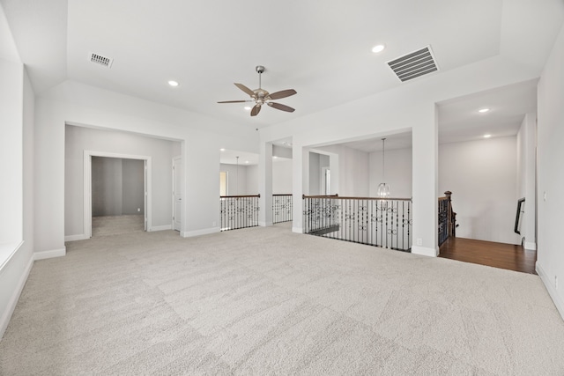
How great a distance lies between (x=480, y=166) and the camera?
23.4 ft

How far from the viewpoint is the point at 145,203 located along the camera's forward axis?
6.53m

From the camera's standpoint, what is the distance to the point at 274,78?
3941mm

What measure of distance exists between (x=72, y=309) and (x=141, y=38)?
3216 millimetres

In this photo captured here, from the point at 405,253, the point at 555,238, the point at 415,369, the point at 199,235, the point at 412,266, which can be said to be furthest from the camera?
the point at 199,235

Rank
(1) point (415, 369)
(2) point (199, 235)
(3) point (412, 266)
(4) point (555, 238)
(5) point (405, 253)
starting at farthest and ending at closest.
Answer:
(2) point (199, 235)
(5) point (405, 253)
(3) point (412, 266)
(4) point (555, 238)
(1) point (415, 369)

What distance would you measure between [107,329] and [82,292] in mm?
1060

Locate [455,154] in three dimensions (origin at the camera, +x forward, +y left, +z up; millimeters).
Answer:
(7582, -5783, 1118)

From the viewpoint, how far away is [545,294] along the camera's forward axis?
2.56 m

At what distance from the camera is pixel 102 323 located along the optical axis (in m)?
1.99

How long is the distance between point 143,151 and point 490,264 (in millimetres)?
8064

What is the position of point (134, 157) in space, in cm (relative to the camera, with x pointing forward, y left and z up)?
(626, 407, 85)

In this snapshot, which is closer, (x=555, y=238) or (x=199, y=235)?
(x=555, y=238)

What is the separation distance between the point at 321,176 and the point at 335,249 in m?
6.39

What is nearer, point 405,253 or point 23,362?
point 23,362

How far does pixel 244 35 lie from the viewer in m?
2.88

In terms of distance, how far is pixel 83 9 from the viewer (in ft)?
8.04

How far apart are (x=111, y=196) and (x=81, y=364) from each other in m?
8.58

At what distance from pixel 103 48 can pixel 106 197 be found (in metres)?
6.95

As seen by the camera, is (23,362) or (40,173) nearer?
(23,362)

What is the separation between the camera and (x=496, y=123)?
550cm

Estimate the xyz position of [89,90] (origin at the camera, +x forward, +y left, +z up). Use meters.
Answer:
(4.29, 3.63, 1.85)

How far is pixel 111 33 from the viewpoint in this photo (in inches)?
111
